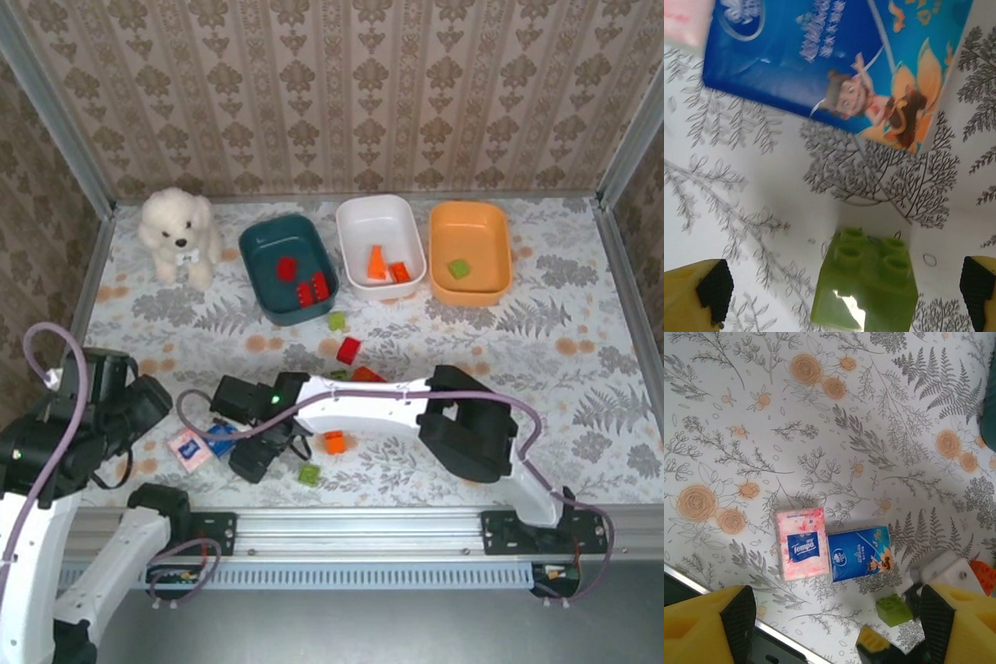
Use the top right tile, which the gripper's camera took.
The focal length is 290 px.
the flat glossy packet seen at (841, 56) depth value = 3.2 in.
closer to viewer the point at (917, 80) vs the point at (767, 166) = The point at (917, 80).
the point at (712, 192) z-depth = 5.0 in.
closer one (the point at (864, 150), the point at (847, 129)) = The point at (847, 129).
